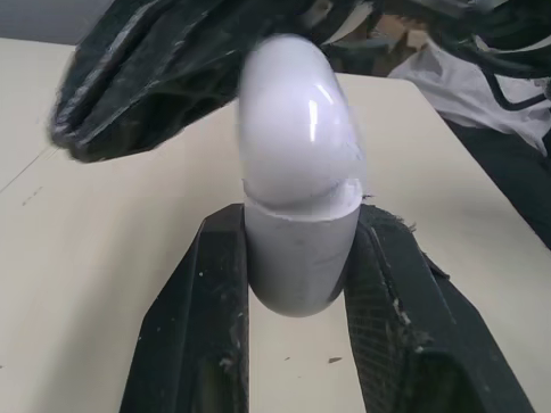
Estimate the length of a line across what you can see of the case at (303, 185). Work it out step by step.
Physical size ≈ 5.1 cm
Edges: (292, 36), (314, 313)
Size in the image = sqrt((314 - 292)^2 + (313 - 36)^2) = 278 px
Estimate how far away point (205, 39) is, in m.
0.091
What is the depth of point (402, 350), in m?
0.060
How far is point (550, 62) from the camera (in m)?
0.214
